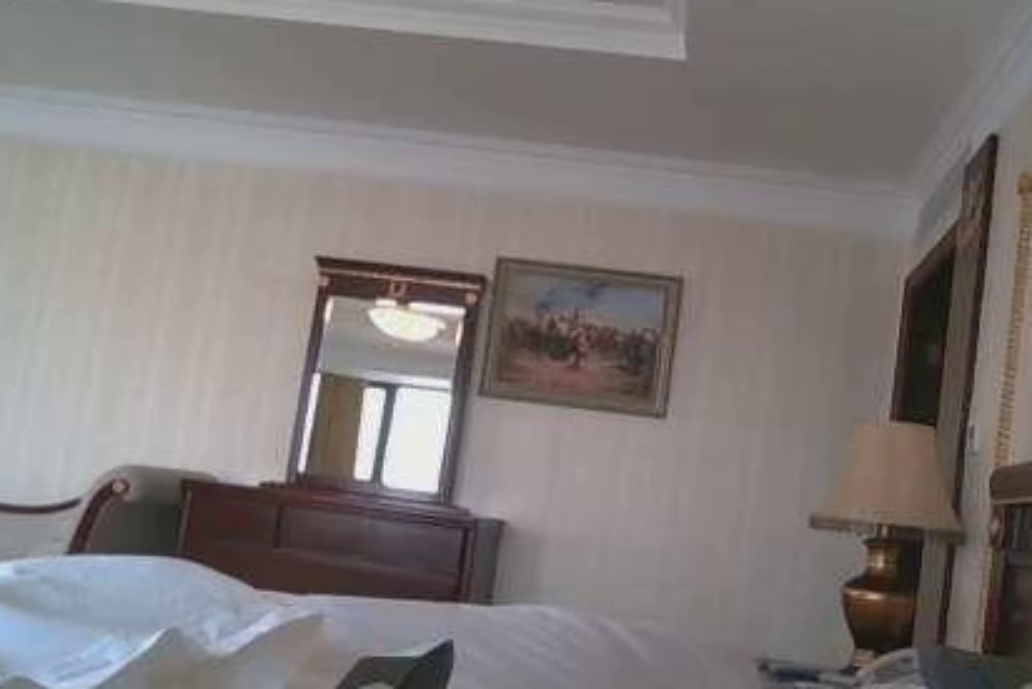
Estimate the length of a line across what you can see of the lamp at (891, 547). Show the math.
Real size ≈ 58.0 cm
Opposite edges: (859, 428), (914, 631)
Apparent size = √((914 - 859)² + (631 - 428)²) = 210 px
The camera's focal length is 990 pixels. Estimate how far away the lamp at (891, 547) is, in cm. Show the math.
Depth = focal length × real size / apparent size = 990 × 58.0 / 210 = 273.4 cm
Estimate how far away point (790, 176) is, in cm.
412.0
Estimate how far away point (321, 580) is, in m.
3.593
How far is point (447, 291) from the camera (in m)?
4.109
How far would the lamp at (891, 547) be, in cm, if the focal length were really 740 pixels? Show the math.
Depth = focal length × real size / apparent size = 740 × 58.0 / 210 = 204.4 cm
